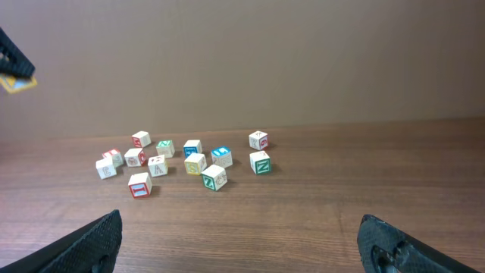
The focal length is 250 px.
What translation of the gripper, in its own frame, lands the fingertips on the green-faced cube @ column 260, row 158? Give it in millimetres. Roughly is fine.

Right by 34 millimeters, down by 150 millimeters and forward by 315 millimeters

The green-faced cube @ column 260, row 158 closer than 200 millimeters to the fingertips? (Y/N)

N

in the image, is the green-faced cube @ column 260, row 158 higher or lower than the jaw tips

Higher

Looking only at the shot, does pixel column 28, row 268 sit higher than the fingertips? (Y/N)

N

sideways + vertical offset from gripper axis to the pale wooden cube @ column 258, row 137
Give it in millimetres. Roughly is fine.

Right by 36 millimeters and down by 149 millimeters

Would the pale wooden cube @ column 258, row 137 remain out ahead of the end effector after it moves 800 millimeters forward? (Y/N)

N

